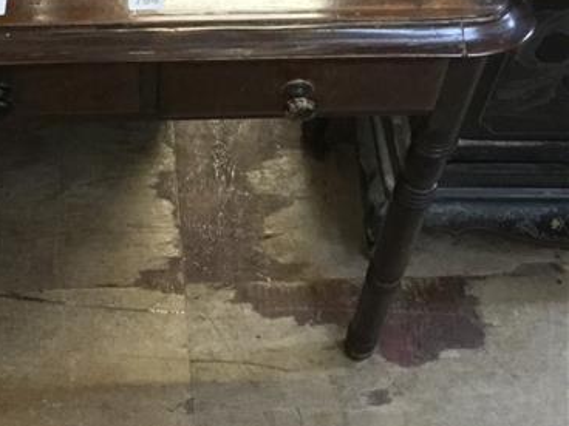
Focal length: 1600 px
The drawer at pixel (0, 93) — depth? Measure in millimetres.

~1892 millimetres.

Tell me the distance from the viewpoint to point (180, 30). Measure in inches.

~71.9 inches.

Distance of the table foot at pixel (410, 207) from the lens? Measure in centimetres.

~211.5 centimetres.

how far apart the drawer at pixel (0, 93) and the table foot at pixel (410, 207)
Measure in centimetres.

~59.2 centimetres.

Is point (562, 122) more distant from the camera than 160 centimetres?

Yes.

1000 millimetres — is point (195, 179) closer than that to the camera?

No.

